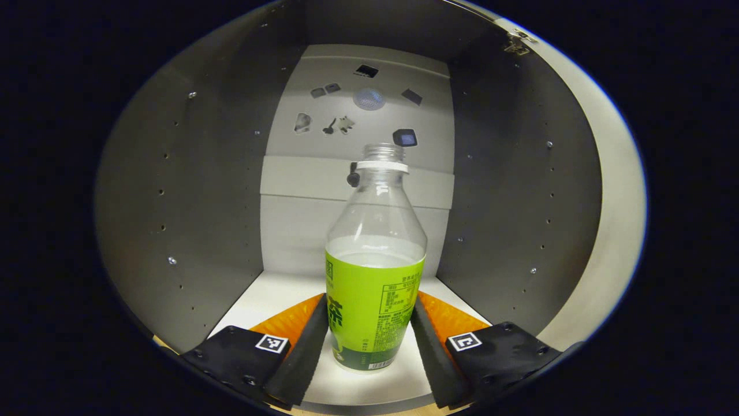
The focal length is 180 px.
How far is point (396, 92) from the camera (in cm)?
30.3
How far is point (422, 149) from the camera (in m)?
0.33
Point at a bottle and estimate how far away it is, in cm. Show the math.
Position in the image: (376, 246)
Endpoints: (325, 250), (423, 265)
Span in pixels = sqrt((423 - 325)^2 + (265 - 250)^2) = 99 px
True span ≈ 5.5 cm
Depth = focal length * true span / span in pixels = 180 * 5.5 / 99 = 10.0 cm
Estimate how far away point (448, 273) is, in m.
0.30
